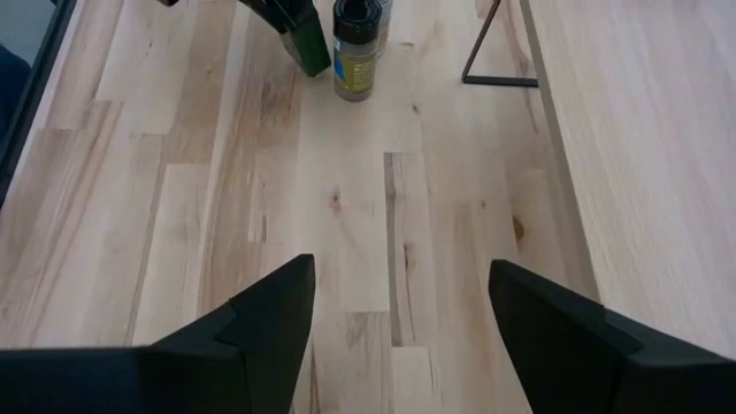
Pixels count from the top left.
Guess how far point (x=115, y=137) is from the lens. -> approx. 38.2 centimetres
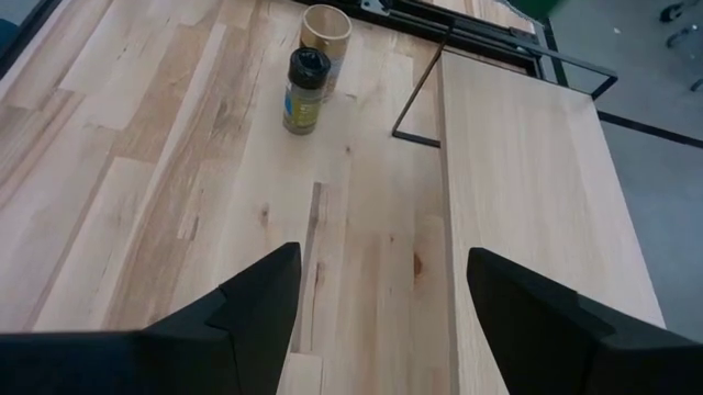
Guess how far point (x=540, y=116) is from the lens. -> approx. 37.8 centimetres
